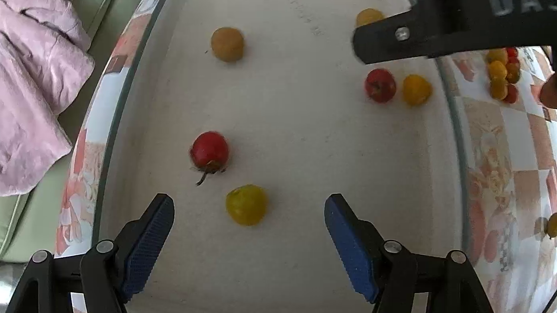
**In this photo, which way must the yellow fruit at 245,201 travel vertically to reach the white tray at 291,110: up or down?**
Up

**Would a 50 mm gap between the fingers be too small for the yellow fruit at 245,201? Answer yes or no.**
No

